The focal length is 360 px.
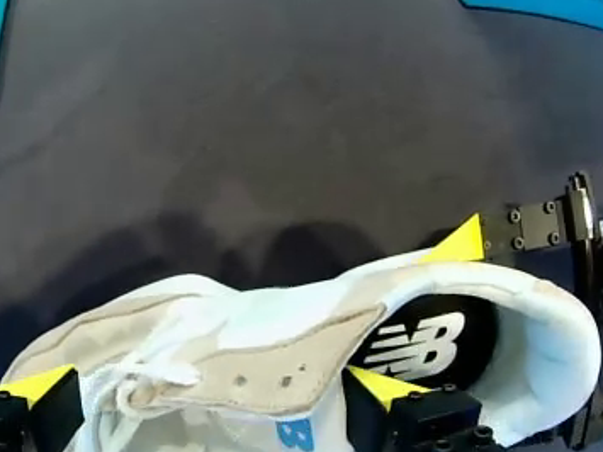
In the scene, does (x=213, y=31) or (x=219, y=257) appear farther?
(x=213, y=31)

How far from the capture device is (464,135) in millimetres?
221

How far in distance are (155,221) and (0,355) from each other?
15.7 centimetres

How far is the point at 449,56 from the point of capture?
23.0 centimetres

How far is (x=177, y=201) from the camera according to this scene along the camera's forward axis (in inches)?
7.92

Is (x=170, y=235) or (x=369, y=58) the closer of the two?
(x=170, y=235)

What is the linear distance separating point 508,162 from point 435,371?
15.1 cm

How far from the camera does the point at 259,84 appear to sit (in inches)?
8.52

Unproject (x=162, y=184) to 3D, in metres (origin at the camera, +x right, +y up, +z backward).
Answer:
(-0.082, 0.025, -0.202)

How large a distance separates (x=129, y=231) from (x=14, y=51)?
8.40 inches

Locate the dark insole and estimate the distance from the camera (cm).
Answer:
[427, 349], 15.9 cm

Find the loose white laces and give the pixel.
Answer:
(121, 440)

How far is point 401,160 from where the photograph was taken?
214 mm

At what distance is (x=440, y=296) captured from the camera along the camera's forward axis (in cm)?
16.1

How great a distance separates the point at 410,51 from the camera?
0.749 ft

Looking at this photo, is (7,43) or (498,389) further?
(7,43)

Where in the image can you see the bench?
[231, 75]

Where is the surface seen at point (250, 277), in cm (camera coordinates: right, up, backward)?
(-2.8, -2.9, -19.8)

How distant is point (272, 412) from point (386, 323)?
92 millimetres

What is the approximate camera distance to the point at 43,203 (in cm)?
19.5
